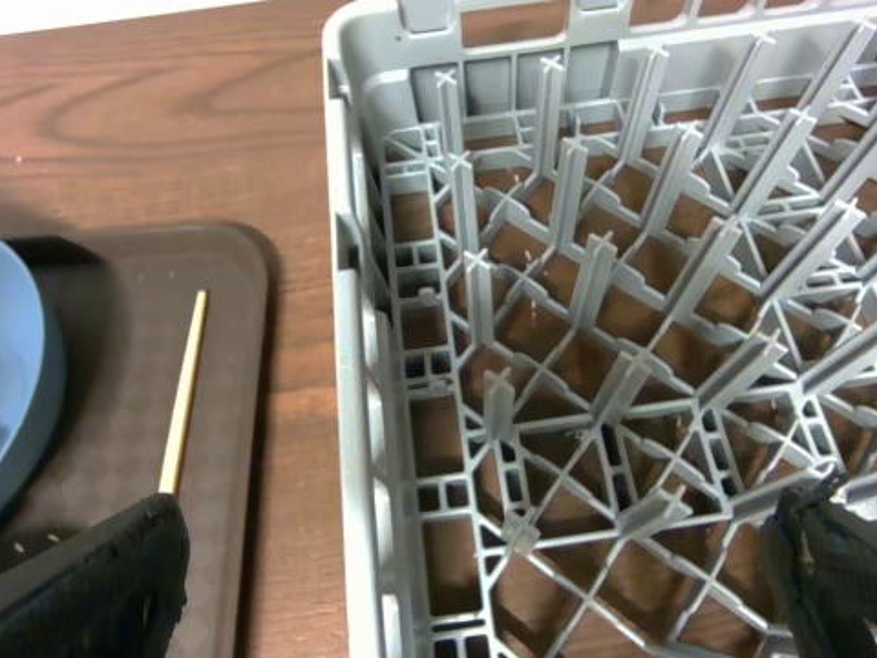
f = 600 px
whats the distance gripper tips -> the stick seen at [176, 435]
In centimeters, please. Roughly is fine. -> 26
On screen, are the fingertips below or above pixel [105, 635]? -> above
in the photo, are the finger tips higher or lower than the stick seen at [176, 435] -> lower
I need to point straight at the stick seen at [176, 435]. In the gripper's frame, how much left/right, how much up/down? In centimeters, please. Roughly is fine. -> left by 15, then down by 11
